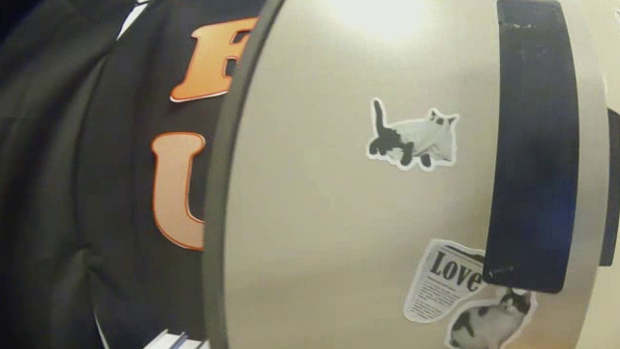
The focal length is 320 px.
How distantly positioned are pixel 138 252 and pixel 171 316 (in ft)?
0.67

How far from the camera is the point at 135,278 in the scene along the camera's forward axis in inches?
27.32

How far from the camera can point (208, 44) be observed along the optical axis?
0.80 metres

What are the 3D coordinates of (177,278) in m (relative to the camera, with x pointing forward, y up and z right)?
(0.688, -0.264, -0.346)

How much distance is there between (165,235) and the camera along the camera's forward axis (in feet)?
2.31

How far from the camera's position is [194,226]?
0.70 meters

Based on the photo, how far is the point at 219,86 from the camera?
75.6 cm

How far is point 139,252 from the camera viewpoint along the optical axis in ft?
2.30

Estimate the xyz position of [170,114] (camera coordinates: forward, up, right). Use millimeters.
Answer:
(751, 192, -375)

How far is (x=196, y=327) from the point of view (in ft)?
2.21

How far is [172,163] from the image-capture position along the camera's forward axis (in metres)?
0.72

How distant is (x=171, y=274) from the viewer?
0.69m

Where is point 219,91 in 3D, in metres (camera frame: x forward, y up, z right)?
(0.753, 0.246, -0.240)
